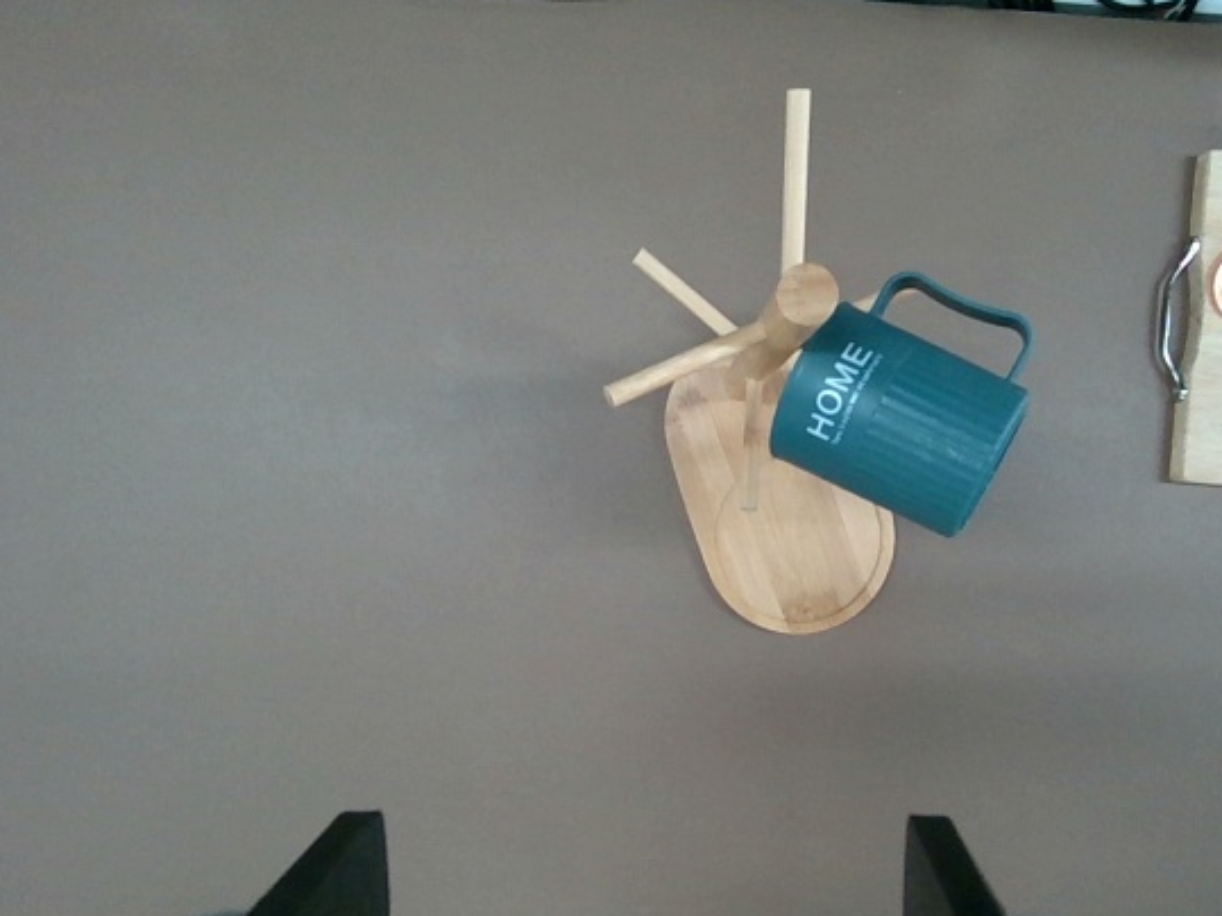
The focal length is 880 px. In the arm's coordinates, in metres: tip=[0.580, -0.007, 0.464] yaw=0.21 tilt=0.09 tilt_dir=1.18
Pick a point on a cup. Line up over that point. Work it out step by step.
Cup: pixel (912, 425)
Going straight down, the gripper lands at: (653, 616)
Offset right in the image ≈ 0.113 m
Offset up in the image ≈ 0.106 m
Image right, in the arm's axes = (cos(yaw), sin(yaw)) = (cos(0.21), sin(0.21)) = (0.978, 0.208)
Image up, in the arm's axes = (-sin(yaw), cos(yaw)) = (-0.208, 0.978)
Move = offset right * image right + offset up * image up = 0.113 * (0.978, 0.208) + 0.106 * (-0.208, 0.978) = (0.088, 0.127) m
New position = tip + move = (0.580, -0.007) + (0.088, 0.127) = (0.668, 0.120) m
Distance to move = sqrt(0.088^2 + 0.127^2) = 0.155 m
Lined up already (within 0.02 m)? 0.155 >= 0.02, so no
